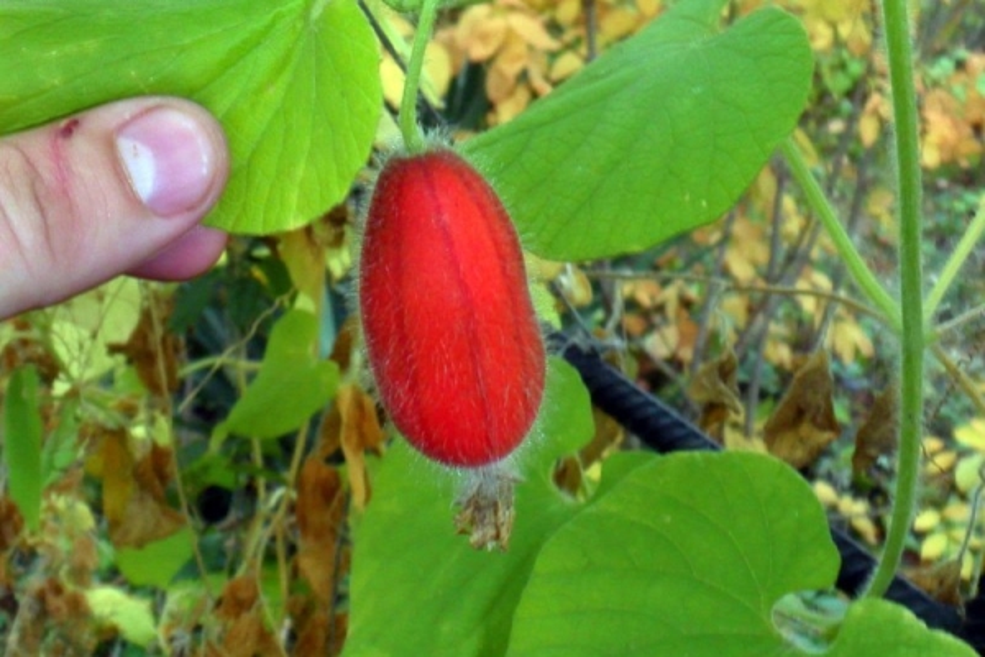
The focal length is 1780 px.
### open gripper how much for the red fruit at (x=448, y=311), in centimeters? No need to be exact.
3 centimeters.

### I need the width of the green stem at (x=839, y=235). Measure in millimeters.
4 millimeters.

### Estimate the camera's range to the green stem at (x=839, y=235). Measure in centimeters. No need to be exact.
41 centimeters.

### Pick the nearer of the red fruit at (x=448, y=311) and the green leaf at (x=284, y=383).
The red fruit.

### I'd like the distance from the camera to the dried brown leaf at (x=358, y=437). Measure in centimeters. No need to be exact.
49 centimeters.

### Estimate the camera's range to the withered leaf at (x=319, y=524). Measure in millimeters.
513 millimeters.

